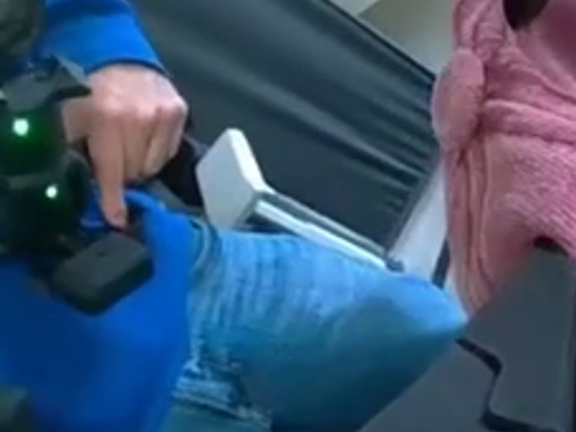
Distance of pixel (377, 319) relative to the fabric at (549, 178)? The fabric at (549, 178) and pixel (377, 319) sit about 83.7 centimeters from each other.
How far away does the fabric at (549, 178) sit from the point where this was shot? By my estimate, the fabric at (549, 178) is 12.6 centimeters from the camera.
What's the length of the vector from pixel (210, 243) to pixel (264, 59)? The distance from pixel (210, 243) to pixel (264, 59) is 129.1 centimeters.
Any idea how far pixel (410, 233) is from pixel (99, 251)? A straight line from pixel (410, 233) to pixel (99, 251) would be 174.5 centimeters long.
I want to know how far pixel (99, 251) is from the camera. The picture puts pixel (99, 251) at a depth of 67.7 centimeters.
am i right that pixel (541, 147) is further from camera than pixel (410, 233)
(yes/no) No
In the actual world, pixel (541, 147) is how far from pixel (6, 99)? distance from pixel (541, 147) to pixel (6, 99) is roughly 54.2 centimeters
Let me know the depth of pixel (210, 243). Seen from the camera, pixel (210, 243) lies at a depth of 89.5 centimeters.
